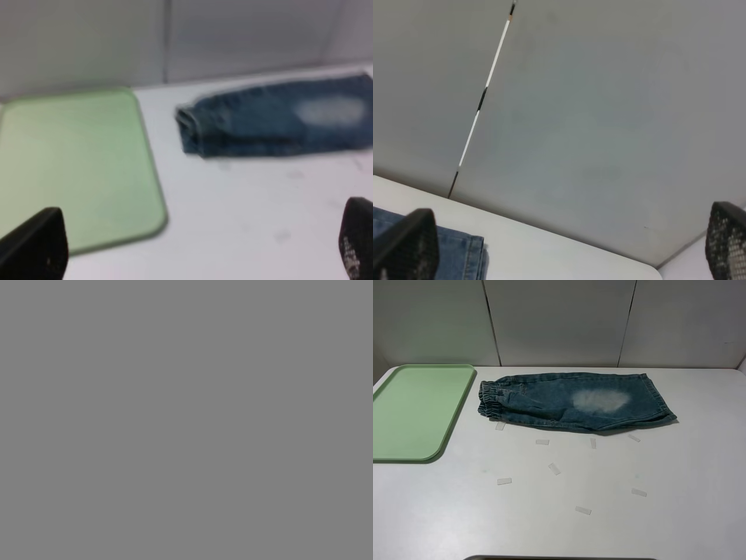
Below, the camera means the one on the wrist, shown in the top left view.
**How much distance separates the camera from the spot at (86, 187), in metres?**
0.55

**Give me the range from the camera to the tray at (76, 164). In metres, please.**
0.58

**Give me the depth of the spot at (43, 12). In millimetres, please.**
566

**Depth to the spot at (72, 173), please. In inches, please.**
22

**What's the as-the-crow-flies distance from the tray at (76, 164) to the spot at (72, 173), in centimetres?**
2

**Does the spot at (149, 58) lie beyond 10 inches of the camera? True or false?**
True

